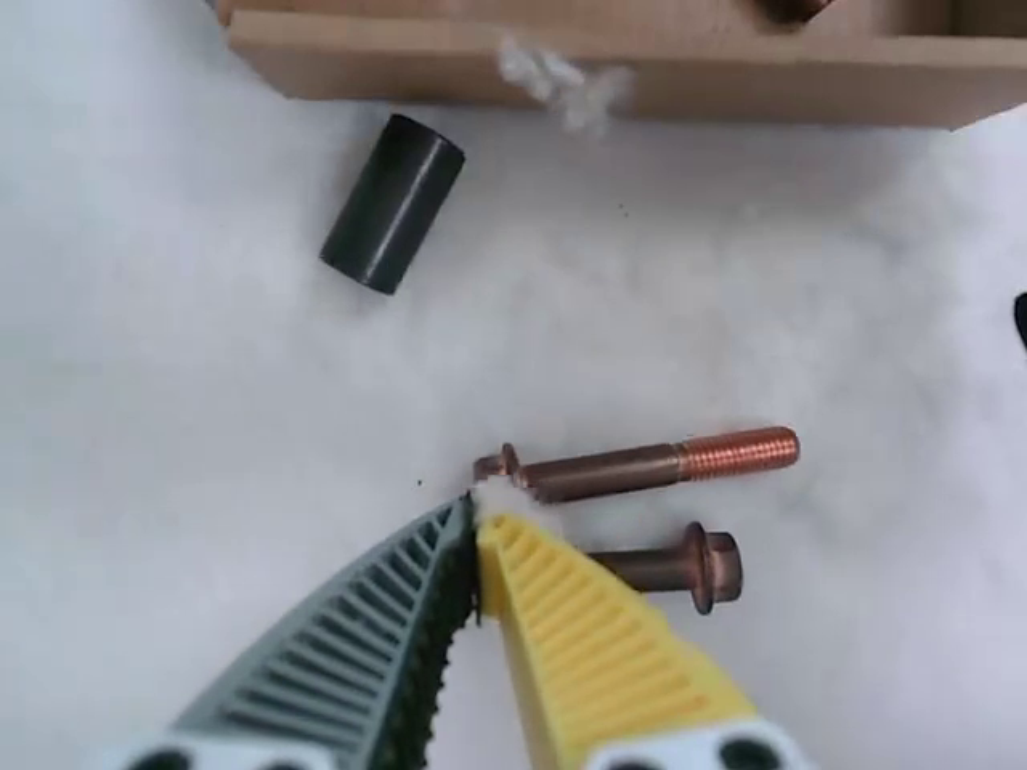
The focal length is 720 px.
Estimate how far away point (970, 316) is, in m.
0.185
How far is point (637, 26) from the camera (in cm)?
17.3
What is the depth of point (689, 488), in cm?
18.2
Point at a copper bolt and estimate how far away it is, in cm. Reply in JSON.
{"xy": [642, 469], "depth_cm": 16.9}
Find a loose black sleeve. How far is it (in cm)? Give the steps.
Position in the image: (393, 199)
Endpoints: (354, 280), (432, 129)
Span in the image = sqrt((432 - 354)^2 + (280 - 129)^2) = 170 px
Real span ≈ 3.6 cm
Distance = focal length * real span / span in the image = 720 * 3.6 / 170 = 15.2 cm
